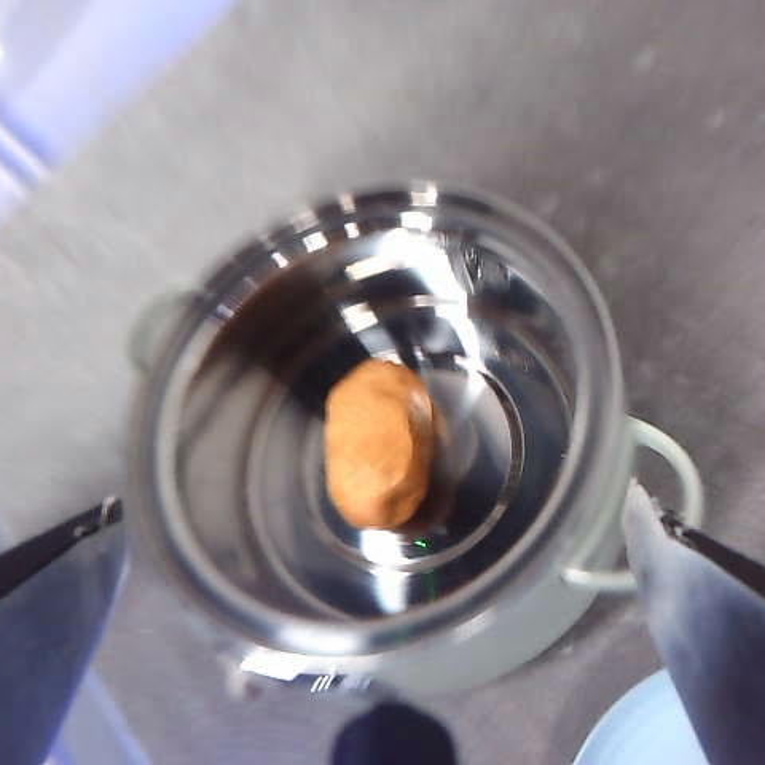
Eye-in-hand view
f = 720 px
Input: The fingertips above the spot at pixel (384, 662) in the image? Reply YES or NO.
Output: YES.
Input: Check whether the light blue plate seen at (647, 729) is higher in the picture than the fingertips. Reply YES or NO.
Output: NO.
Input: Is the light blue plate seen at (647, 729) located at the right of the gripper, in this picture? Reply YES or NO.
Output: YES.
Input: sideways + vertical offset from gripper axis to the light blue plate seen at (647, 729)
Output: 127 mm to the right, 208 mm down.
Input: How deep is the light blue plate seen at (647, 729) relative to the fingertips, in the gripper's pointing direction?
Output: 146 mm.
